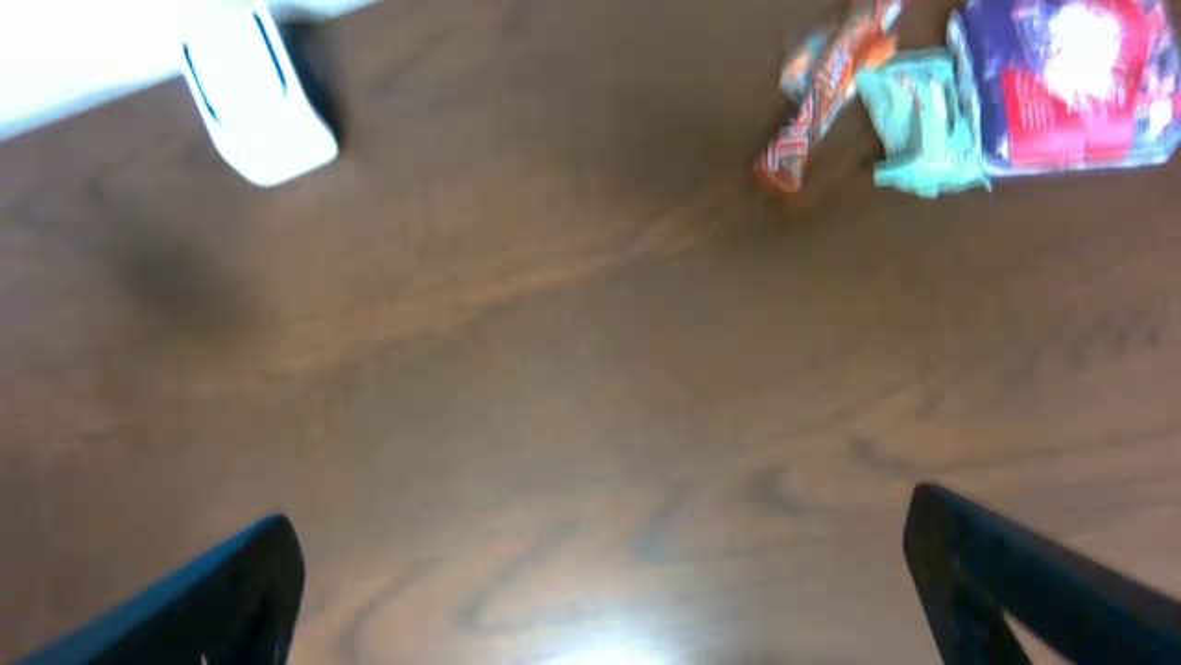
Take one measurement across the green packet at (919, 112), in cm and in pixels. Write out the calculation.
Physical span ~ 11.2 cm
Edge pixels: (908, 54), (935, 196)
Apparent span = sqrt((935 - 908)**2 + (196 - 54)**2) = 145 px
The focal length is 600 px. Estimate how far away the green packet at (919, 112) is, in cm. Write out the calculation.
Depth = focal length * physical span / apparent span = 600 * 11.2 / 145 = 46.3 cm
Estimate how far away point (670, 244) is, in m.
0.484
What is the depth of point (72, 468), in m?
0.518
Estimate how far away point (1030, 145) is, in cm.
40.6
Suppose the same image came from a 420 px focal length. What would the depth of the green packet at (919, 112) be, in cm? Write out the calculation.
Depth = focal length * physical span / apparent span = 420 * 11.2 / 145 = 32.4 cm
